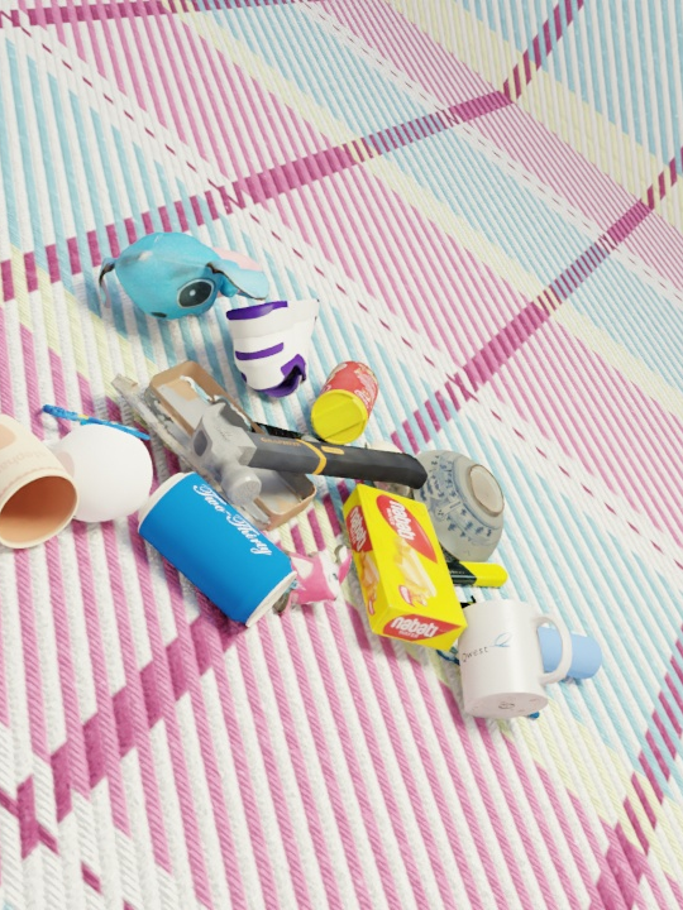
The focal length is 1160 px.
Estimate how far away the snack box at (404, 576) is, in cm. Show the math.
Edges: (372, 486), (424, 646)
Physical size across the view: about 17.8 cm
Size in the image = sqrt((424 - 372)^2 + (646 - 486)^2) = 168 px
Distance = focal length * physical size / size in the image = 1160 * 17.8 / 168 = 122.9 cm
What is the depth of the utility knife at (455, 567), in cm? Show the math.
Edges: (342, 565), (507, 576)
Physical size across the view: about 18.6 cm
Size in the image = sqrt((507 - 342)^2 + (576 - 565)^2) = 165 px
Distance = focal length * physical size / size in the image = 1160 * 18.6 / 165 = 130.8 cm
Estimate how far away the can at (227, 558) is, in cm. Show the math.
Edges: (154, 492), (282, 609)
Physical size across the view: about 16.4 cm
Size in the image = sqrt((282 - 154)^2 + (609 - 492)^2) = 173 px
Distance = focal length * physical size / size in the image = 1160 * 16.4 / 173 = 110.0 cm
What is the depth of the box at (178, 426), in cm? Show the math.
Edges: (120, 374), (274, 528)
Physical size across the view: about 22.9 cm
Size in the image = sqrt((274 - 120)^2 + (528 - 374)^2) = 218 px
Distance = focal length * physical size / size in the image = 1160 * 22.9 / 218 = 121.9 cm
